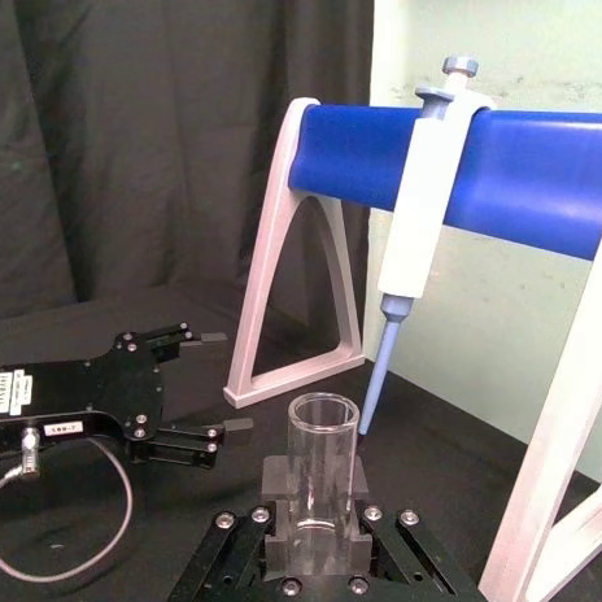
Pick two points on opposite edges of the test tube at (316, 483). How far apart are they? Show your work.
True size ≈ 1.7 cm
Opposite edges: (287, 483), (350, 484)
Apparent size = √((350 - 287)² + (484 - 483)²) = 63 px
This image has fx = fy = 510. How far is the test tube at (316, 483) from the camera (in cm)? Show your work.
Depth = focal length · true size / apparent size = 510 · 1.7 / 63 = 13.8 cm
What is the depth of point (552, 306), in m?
0.691
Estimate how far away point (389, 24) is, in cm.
77.1
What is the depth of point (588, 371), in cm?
23.9
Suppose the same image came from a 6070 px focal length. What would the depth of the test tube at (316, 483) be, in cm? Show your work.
Depth = focal length · true size / apparent size = 6070 · 1.7 / 63 = 163.8 cm
